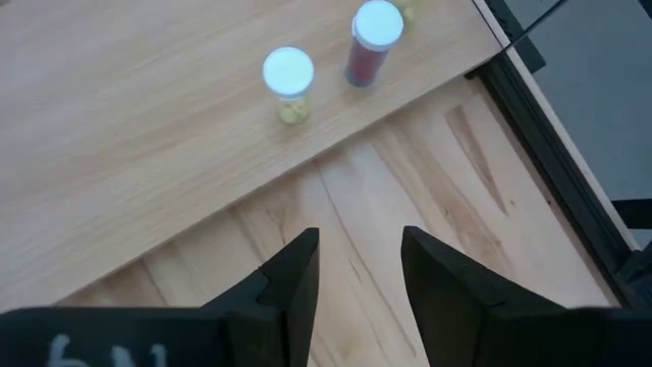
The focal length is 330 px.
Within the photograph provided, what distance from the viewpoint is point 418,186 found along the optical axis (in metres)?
0.28

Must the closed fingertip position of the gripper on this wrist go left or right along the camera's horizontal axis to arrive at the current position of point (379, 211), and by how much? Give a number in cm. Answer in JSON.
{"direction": "right", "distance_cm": 2.8}

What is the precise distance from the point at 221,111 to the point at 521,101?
0.794 ft

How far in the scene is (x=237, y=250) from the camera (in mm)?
263

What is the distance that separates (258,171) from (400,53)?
0.445 feet

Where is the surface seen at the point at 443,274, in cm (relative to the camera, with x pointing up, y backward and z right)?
(-2.0, -7.2, 2.4)

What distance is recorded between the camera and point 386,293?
0.27 metres

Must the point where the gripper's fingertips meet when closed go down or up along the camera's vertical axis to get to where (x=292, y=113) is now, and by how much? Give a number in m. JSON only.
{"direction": "up", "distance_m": 0.067}

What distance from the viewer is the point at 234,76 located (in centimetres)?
23.2

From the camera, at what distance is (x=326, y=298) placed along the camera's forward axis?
264 millimetres

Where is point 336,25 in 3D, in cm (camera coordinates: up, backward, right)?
(11.7, -24.3, 0.3)

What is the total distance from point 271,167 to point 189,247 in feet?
0.33

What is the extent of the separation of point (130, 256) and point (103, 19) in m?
0.17

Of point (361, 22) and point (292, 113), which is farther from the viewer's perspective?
point (292, 113)

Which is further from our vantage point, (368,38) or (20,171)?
(20,171)

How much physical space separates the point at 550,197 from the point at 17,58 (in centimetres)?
42.1

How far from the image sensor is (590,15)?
1287mm

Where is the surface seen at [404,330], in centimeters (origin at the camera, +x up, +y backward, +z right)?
(-11.8, -26.6, 5.8)

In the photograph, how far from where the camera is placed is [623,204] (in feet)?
1.08

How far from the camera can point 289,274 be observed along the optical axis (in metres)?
0.07

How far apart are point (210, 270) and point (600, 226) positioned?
1.061ft

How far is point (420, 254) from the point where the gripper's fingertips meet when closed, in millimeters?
27

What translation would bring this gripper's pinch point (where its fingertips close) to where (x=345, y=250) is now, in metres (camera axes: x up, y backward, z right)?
(-0.035, -0.160, 0.000)

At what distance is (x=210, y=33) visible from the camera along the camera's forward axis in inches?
9.24
